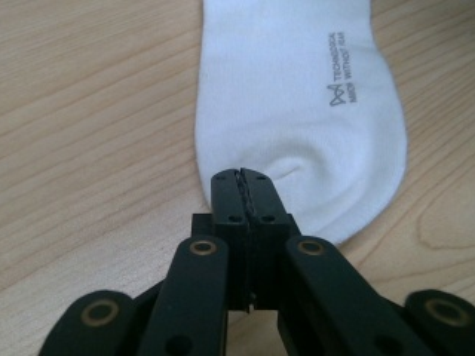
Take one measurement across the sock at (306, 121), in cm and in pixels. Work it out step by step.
Physical size ≈ 8.5 cm
Edges: (196, 121), (403, 121)
Apparent size = 403 - 196 = 207 px
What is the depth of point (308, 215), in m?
0.098
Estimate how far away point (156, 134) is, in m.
0.136
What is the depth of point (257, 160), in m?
0.109
